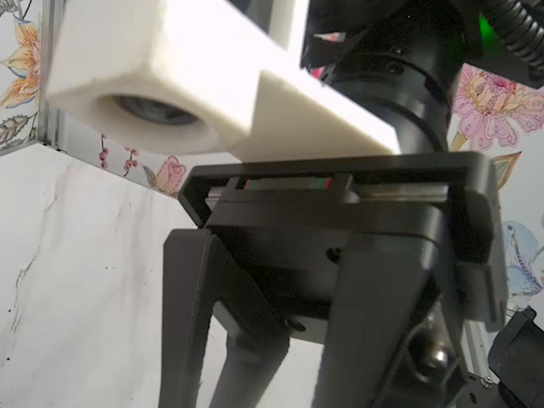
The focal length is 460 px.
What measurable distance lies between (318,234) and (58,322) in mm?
409

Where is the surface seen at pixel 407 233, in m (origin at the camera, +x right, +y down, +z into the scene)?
(0.033, 0.007, 0.117)

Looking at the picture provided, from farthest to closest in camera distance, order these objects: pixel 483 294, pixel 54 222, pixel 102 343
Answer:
pixel 54 222
pixel 102 343
pixel 483 294

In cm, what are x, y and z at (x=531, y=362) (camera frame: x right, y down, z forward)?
(22.5, 13.1, 42.1)

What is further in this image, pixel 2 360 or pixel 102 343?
pixel 102 343

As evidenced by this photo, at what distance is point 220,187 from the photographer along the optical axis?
0.163 metres

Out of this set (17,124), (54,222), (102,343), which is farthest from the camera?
(17,124)

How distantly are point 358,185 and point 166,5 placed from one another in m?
0.084

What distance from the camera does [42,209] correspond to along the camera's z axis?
0.609 m

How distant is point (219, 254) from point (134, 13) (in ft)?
0.283

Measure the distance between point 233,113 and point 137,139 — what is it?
0.028 m

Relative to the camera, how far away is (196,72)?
0.247ft

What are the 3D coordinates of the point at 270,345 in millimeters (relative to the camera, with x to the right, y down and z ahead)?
(-1, 50, 170)

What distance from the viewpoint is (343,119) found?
122 millimetres

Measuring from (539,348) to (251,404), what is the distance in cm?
35.5

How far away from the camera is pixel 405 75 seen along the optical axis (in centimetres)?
17.1

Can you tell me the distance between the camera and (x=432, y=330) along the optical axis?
0.128 m

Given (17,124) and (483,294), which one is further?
(17,124)

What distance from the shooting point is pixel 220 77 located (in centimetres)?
8.0

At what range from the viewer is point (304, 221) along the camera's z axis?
0.132 metres

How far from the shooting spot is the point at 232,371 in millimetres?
166

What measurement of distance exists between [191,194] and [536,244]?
697 millimetres

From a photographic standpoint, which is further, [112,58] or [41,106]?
[41,106]
